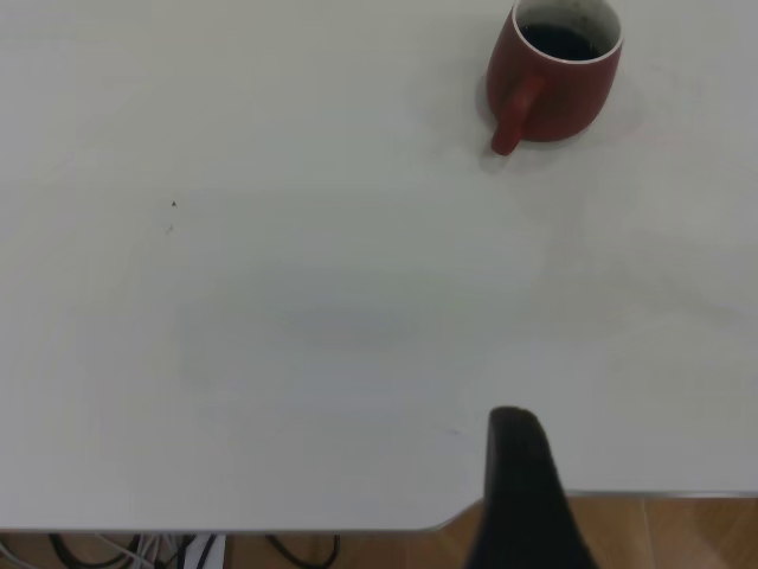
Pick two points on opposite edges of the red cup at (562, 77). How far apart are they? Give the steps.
Actual span: about 9.3 cm
Edges: (487, 77), (612, 77)
Apparent span = 612 - 487 = 125 px
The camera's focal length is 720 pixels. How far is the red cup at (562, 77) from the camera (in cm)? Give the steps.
Depth = focal length * actual span / apparent span = 720 * 9.3 / 125 = 53.6 cm
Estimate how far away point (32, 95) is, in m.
0.59
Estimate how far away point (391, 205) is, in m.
0.55
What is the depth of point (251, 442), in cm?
47.2
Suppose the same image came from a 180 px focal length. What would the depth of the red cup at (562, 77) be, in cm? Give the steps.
Depth = focal length * actual span / apparent span = 180 * 9.3 / 125 = 13.4 cm
